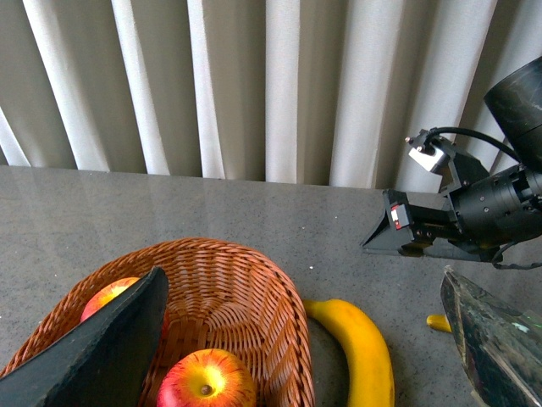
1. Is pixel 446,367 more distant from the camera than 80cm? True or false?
false
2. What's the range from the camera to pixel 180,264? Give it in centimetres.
39.5cm
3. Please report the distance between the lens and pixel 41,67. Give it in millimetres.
627mm
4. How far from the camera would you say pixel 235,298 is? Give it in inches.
15.4in
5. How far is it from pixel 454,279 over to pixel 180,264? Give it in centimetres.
34.3cm
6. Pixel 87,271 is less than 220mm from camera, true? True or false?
false
